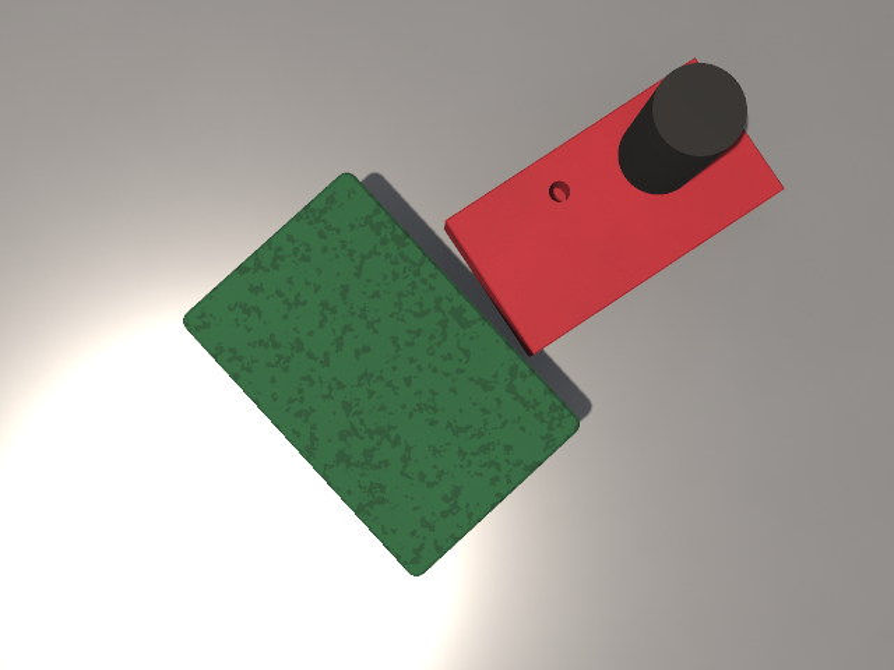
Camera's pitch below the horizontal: 87 degrees
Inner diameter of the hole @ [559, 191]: 7mm
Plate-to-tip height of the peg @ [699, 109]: 53mm
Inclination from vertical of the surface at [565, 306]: 90 degrees
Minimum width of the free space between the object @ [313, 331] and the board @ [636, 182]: 4mm
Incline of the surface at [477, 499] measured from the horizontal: 0 degrees
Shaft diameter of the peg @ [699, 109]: 25mm
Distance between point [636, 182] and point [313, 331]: 107mm
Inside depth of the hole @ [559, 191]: 11mm
